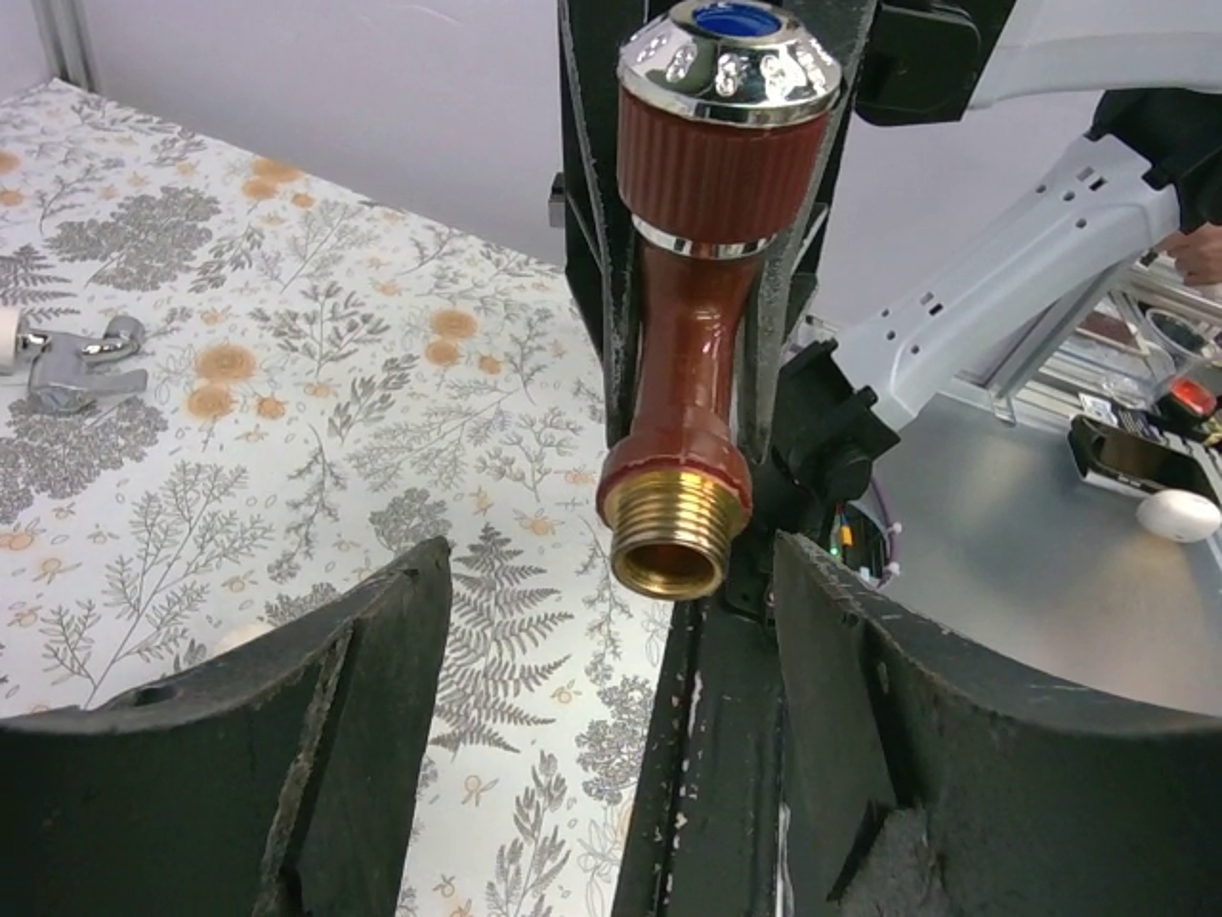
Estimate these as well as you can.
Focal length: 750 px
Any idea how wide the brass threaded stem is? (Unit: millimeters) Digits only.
22

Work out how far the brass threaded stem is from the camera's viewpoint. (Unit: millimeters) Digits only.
126

